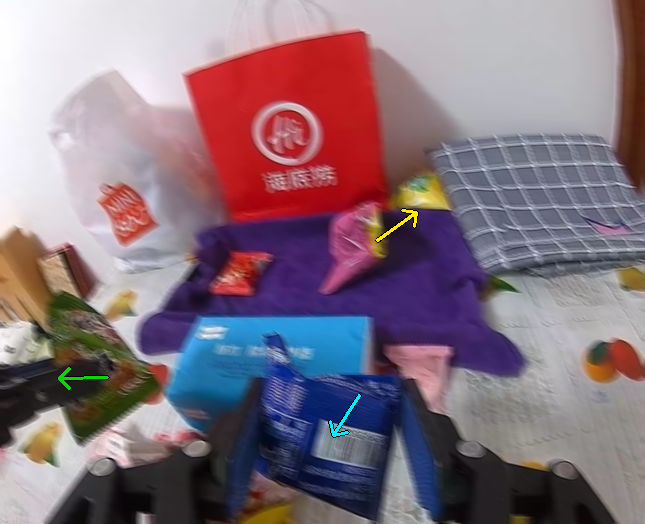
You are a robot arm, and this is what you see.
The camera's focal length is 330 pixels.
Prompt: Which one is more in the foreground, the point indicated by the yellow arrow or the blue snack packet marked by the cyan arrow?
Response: the blue snack packet marked by the cyan arrow

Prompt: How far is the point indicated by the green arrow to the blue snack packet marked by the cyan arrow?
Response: around 13.3 cm

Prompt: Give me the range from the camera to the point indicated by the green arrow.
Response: around 11.3 cm

